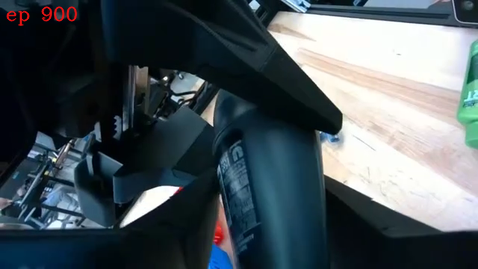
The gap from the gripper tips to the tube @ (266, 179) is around 4.0cm.
